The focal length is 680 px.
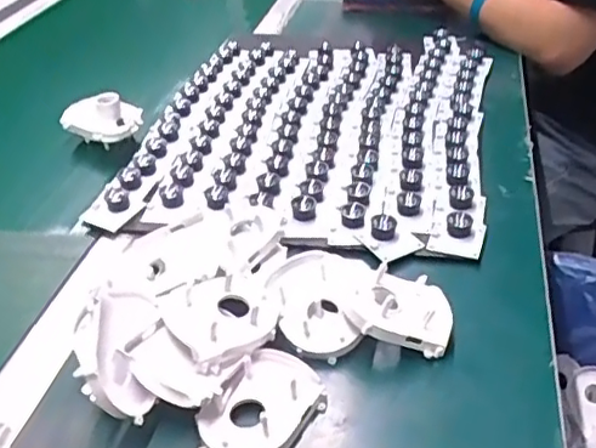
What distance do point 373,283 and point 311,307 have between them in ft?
0.170

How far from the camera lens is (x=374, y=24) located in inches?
38.31

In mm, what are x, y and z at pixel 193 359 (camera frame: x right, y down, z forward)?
(-69, 89, 448)

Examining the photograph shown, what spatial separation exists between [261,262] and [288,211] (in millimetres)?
80

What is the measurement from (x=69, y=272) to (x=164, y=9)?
1.191 metres

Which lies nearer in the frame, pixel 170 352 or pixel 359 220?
pixel 170 352

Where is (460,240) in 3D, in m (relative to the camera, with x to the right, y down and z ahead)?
(0.137, 0.014, 0.569)

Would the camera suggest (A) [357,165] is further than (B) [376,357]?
Yes

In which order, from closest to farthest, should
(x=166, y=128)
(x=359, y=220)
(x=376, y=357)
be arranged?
(x=376, y=357)
(x=359, y=220)
(x=166, y=128)

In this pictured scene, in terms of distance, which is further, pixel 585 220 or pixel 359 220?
pixel 585 220

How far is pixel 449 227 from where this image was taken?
574 millimetres

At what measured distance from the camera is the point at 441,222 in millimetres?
595

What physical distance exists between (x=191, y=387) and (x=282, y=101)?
1.410 feet

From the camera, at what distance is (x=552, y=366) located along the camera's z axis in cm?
47.1

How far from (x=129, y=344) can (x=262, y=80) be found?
1.440 feet

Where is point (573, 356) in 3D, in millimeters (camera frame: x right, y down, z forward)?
(343, 165, 839)

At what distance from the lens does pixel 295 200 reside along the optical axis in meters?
0.612

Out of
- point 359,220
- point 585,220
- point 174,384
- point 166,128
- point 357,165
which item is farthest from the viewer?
point 585,220

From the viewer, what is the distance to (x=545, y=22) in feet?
2.639

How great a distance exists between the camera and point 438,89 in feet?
2.596

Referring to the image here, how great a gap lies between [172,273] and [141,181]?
0.481ft

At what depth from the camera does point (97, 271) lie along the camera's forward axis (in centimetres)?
55.3

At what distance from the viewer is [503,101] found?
0.781 metres
